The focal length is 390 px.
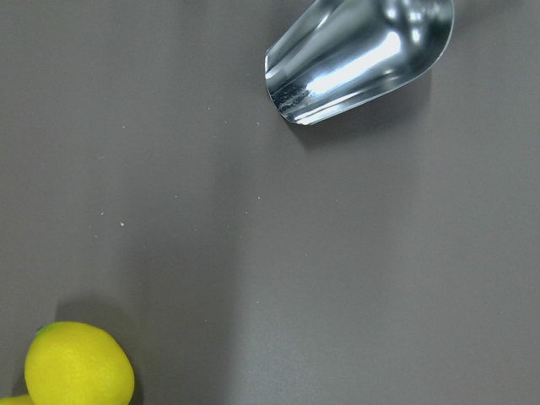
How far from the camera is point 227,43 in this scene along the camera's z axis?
13.16 inches

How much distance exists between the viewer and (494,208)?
0.321m

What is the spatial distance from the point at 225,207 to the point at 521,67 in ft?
0.894

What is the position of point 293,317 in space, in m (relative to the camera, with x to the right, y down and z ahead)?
(0.018, 0.097, 0.325)

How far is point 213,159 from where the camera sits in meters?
0.332

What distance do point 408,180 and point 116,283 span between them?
0.261m

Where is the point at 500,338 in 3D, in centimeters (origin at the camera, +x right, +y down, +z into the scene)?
(18.8, 11.3, 31.8)

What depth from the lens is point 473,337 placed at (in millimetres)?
319

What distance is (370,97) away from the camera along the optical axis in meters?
0.303

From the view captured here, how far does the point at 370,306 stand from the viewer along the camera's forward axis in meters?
0.323

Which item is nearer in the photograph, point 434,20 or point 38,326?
point 434,20

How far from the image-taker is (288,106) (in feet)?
1.053

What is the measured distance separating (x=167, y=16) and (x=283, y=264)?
235 mm

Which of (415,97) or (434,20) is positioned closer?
(434,20)

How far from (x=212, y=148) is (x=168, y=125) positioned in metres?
0.043

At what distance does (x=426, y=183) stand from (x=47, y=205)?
1.058 feet

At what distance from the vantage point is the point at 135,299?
331 millimetres

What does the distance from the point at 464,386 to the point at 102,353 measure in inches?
11.31

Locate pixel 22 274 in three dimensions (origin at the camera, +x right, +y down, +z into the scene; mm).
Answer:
(-215, 63, 336)

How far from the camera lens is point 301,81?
1.027 ft

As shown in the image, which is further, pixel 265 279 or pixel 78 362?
pixel 265 279
